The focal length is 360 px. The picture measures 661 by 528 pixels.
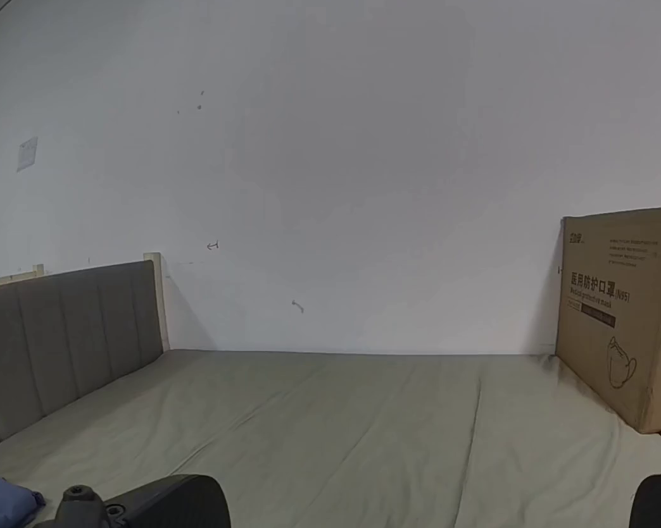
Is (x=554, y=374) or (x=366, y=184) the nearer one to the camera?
(x=554, y=374)

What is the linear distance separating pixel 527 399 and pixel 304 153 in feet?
3.439

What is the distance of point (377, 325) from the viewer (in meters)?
1.217

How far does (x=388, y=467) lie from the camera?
547 millimetres

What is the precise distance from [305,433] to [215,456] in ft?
0.630

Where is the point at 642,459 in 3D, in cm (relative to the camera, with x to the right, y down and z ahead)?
(55.7, 35.7, 41.0)

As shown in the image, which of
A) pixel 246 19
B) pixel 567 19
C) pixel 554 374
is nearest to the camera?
pixel 554 374

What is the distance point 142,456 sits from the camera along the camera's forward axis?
1.973ft

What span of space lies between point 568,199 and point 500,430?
85.7cm

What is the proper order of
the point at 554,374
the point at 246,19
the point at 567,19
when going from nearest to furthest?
the point at 554,374
the point at 567,19
the point at 246,19

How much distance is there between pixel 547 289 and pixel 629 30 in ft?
3.814

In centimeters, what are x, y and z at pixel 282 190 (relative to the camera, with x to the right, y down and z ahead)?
(-17.4, -26.0, 126.7)

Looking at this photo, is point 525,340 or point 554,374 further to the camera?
point 525,340

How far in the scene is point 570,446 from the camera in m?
0.512

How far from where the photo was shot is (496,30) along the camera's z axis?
1050mm

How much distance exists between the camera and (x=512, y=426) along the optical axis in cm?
62.9

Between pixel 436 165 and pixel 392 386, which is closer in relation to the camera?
pixel 392 386

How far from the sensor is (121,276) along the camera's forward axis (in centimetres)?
116.1

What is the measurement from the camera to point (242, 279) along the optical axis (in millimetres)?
1322

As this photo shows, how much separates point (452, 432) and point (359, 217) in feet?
2.532

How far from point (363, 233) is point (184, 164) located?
0.773m

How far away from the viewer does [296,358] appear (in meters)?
1.199

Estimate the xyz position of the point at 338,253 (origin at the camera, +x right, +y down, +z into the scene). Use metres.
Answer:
(0.026, -0.037, 1.234)
